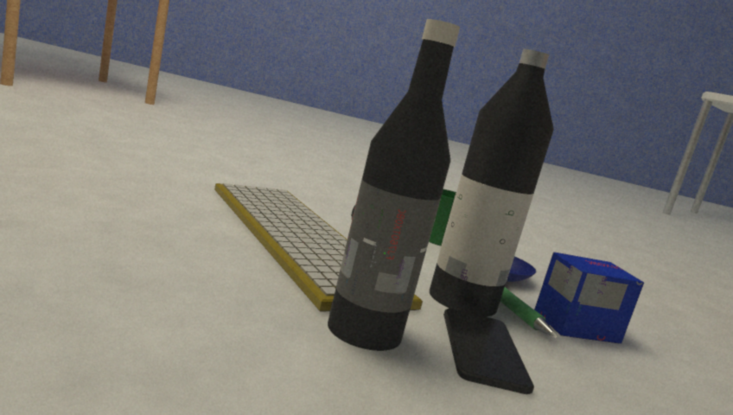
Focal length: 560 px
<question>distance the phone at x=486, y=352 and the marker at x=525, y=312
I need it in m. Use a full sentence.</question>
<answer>Taking depth into account, the phone at x=486, y=352 and the marker at x=525, y=312 are 0.143m apart.</answer>
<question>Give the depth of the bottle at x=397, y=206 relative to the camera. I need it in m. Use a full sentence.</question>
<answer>The bottle at x=397, y=206 appears at a camera distance of 0.494m.</answer>
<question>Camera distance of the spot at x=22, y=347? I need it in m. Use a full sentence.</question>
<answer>The spot at x=22, y=347 lies at roughly 0.407m from the camera.</answer>
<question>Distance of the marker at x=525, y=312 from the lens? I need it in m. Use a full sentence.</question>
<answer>The marker at x=525, y=312 sits 0.683m from the camera.</answer>
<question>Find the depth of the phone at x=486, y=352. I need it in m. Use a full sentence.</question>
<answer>The distance from the camera to the phone at x=486, y=352 comes out to 0.562m.</answer>
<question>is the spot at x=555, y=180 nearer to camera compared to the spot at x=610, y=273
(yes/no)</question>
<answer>No</answer>
